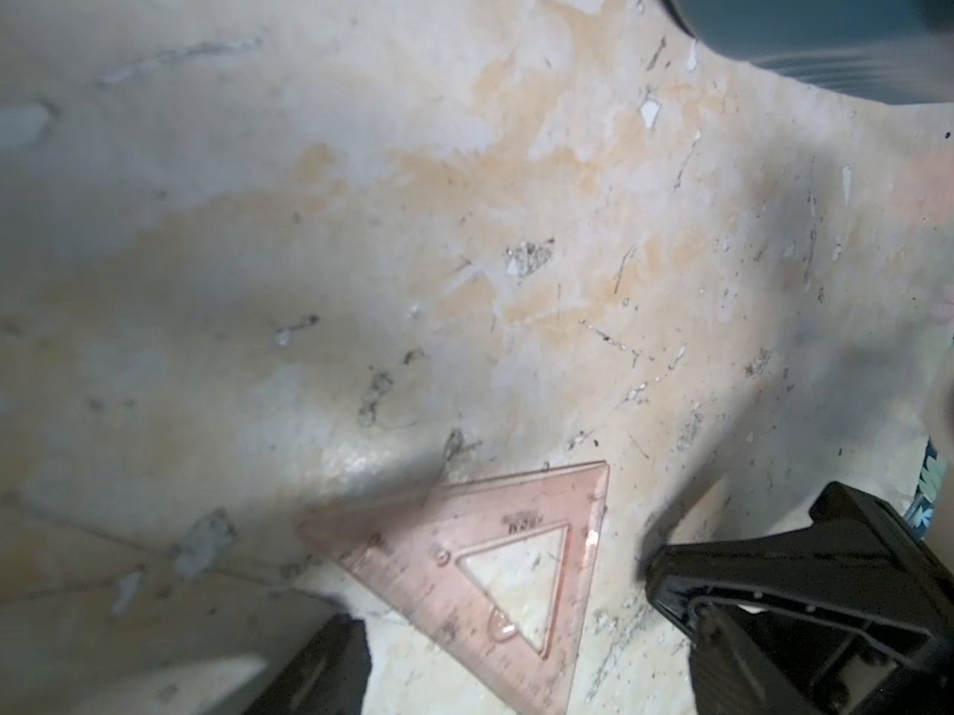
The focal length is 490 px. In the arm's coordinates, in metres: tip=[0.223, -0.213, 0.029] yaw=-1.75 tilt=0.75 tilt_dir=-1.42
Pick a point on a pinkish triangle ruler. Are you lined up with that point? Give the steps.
Pinkish triangle ruler: at (390, 563)
Where the gripper would land, going straight down: (472, 574)
Offset right in the picture ~ -0.019 m
Offset up in the picture ~ 0.012 m
Picture right, in the arm's axes = (cos(yaw), sin(yaw)) = (cos(-1.75), sin(-1.75)) = (-0.178, -0.984)
Picture up, in the arm's axes = (-sin(yaw), cos(yaw)) = (0.984, -0.178)
Move = offset right * picture right + offset up * picture up = -0.019 * (-0.178, -0.984) + 0.012 * (0.984, -0.178) = (0.015, 0.017) m
Target = tip + move = (0.223, -0.213) + (0.015, 0.017) = (0.238, -0.196) m
Length of the move = sqrt(0.015**2 + 0.017**2) = 0.023 m
Lined up (within 0.02 m)? 0.023 >= 0.02, so no
